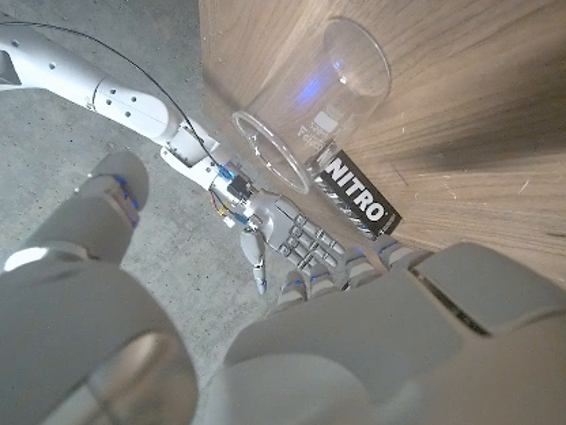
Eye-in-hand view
What's the length of the vector from the spot at pixel <479, 75> to the spot at pixel <479, 63> in m? Just the number.
=> 0.007
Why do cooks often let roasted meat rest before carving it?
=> Resting helps the meat hold on to more of its juices when it is cut.
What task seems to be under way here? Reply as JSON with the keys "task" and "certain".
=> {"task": "robot hands reaching toward items on a wooden surface, perhaps to pick one up", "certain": false}
Measure how far the spot at pixel <248, 211> and the spot at pixel <516, 205> are from each other. [m] Just the number.
=> 0.414
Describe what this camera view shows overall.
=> A wood-grain surface holds a clear glass beaker and a small black item with white lettering on it. A pale robot arm with a jointed hand and exposed wires reaches in from the left, over a grey floor. Large, blurry grey robot fingers fill the near part of the view.
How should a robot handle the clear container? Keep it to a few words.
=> Grip gently; it may break.
What's the as-the-crow-flies distance from the box located at <361, 198> to the spot at pixel <87, 154> in m? Just the number.
=> 0.856
Please tell me the depth of the box located at <361, 198> as seen from the camera. [m] Just the number.
=> 0.381
